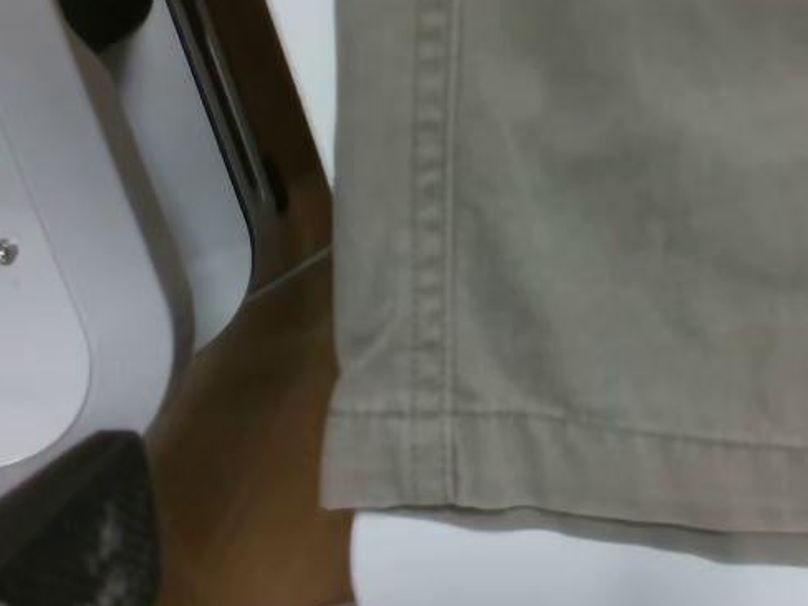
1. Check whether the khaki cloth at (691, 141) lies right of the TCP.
Yep.
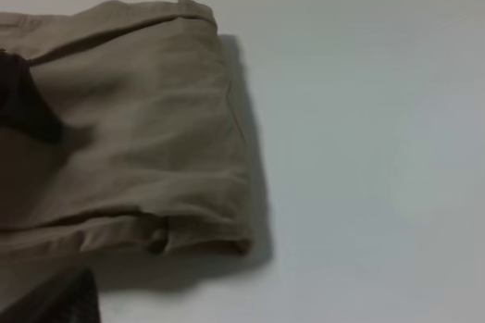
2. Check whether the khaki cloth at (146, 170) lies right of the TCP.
Nope.
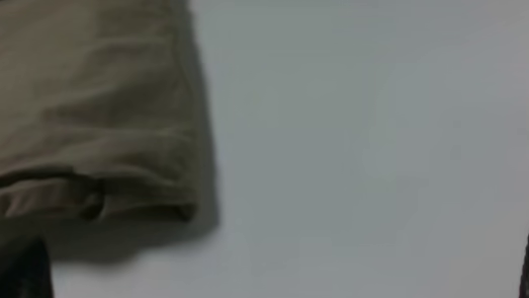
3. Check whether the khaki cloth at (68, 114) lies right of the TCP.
Nope.
